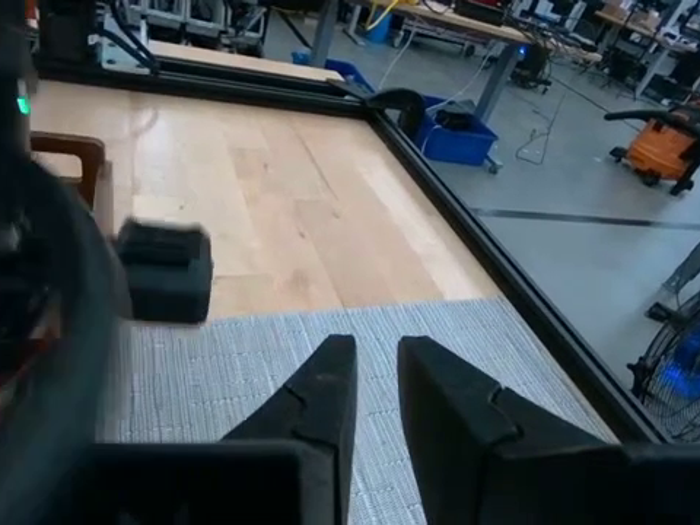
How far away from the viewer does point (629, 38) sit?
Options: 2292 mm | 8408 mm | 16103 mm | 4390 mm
4390 mm
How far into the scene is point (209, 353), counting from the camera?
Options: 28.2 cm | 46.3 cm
28.2 cm
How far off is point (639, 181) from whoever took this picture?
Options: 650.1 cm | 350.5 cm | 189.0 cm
350.5 cm
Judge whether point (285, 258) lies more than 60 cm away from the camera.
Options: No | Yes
No
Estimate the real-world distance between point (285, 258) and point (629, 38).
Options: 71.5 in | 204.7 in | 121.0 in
204.7 in
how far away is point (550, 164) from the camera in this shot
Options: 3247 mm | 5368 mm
3247 mm
